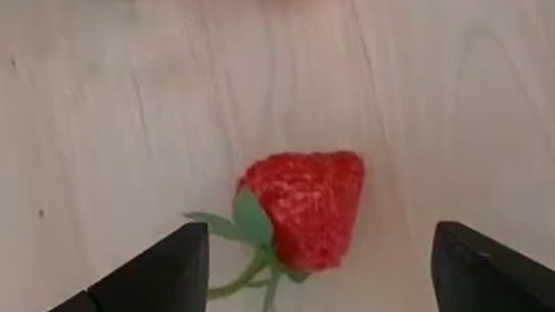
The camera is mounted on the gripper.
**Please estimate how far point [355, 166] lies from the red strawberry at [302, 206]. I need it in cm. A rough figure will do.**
2 centimeters

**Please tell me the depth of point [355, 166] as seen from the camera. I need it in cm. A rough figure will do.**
14 centimeters

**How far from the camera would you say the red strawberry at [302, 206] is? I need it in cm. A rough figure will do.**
13 centimeters

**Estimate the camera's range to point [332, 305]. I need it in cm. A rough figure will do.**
15 centimeters

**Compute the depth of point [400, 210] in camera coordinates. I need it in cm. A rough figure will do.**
15 centimeters

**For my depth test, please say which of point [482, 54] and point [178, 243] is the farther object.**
Point [482, 54]

